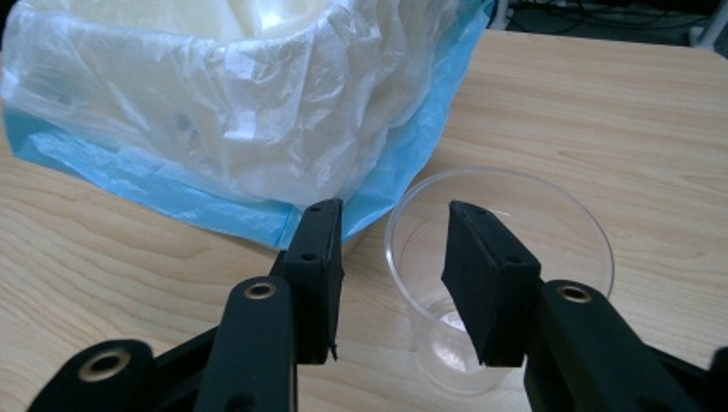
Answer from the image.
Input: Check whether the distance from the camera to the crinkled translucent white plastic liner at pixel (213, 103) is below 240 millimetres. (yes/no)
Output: Yes
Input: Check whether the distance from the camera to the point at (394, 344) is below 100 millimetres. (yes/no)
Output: No
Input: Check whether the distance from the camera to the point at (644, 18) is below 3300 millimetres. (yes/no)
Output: Yes
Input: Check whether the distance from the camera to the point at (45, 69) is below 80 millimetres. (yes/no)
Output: No
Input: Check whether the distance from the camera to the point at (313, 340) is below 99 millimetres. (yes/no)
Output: Yes
